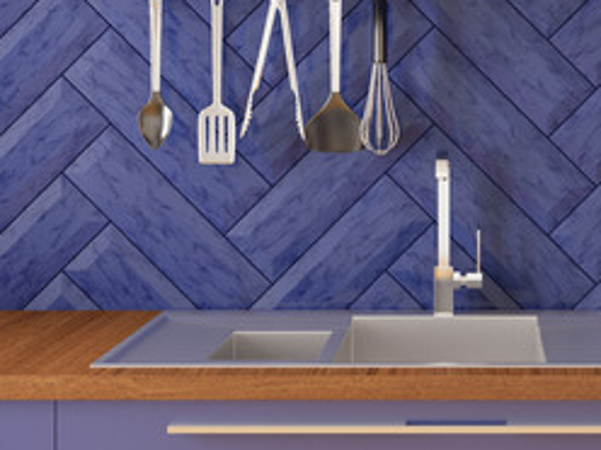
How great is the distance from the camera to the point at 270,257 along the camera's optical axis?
231 centimetres

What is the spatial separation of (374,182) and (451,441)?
746 mm

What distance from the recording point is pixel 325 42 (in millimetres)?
2274

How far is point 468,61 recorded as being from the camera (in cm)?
223

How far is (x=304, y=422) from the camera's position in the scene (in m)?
1.69

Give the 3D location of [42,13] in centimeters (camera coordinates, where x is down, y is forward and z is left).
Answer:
(-42, 236, 50)

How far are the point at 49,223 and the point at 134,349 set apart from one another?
1.78 ft

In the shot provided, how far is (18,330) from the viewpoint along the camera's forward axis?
2165mm

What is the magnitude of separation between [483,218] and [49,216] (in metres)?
0.86

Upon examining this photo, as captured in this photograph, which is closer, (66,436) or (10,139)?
(66,436)

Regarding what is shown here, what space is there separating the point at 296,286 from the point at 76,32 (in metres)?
0.67

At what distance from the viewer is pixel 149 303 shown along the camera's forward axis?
7.74 ft

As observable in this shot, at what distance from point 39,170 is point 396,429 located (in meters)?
1.05

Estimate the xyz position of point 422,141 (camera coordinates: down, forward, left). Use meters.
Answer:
(-0.17, 2.26, -0.24)

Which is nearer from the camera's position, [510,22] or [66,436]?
[66,436]

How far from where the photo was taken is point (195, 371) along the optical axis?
1732 mm

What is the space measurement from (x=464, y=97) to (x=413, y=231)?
11.2 inches

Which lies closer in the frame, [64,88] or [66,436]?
[66,436]

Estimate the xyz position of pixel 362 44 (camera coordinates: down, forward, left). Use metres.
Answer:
(-0.36, 2.26, -0.12)

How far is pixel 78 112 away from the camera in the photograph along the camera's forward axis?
2357 mm

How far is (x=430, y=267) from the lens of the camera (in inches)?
89.3
